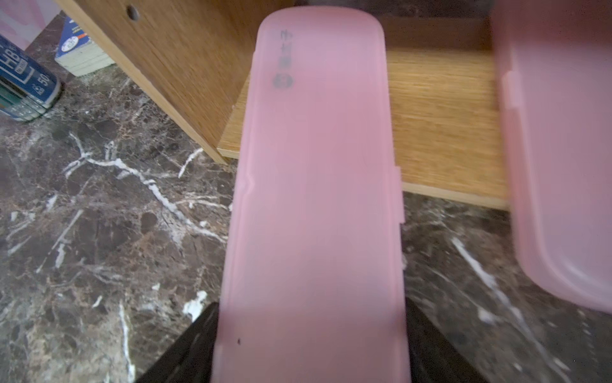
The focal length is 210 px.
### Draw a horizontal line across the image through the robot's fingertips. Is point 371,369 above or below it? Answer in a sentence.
Point 371,369 appears below the robot's fingertips in the image.

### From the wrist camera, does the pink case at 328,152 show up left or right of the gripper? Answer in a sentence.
The side of the gripper that the pink case at 328,152 is on is the right.

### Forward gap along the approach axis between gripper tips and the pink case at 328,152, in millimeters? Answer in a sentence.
Along where the gripper points, the separation between its tips and the pink case at 328,152 is 32mm.

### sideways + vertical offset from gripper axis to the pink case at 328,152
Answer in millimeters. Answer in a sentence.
To line the gripper up with the pink case at 328,152 in its own frame, it should move 11mm to the right and 59mm up.

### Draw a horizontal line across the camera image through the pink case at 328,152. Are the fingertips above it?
No.

